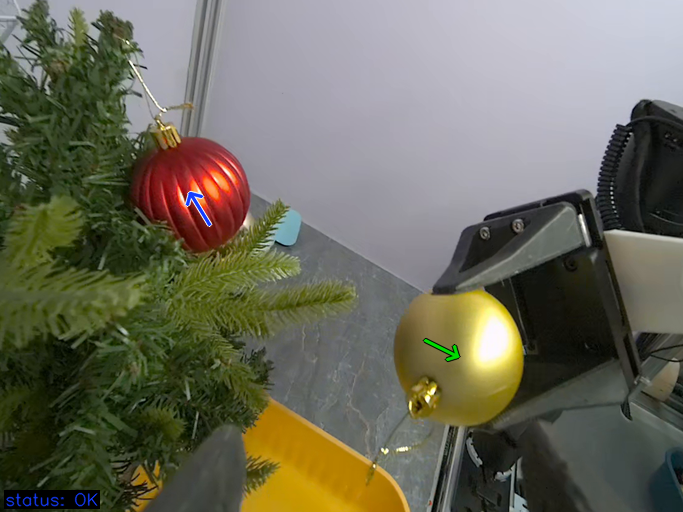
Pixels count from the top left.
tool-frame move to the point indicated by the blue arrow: left by 87 mm; up by 9 mm; forward by 116 mm
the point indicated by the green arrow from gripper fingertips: 68 mm
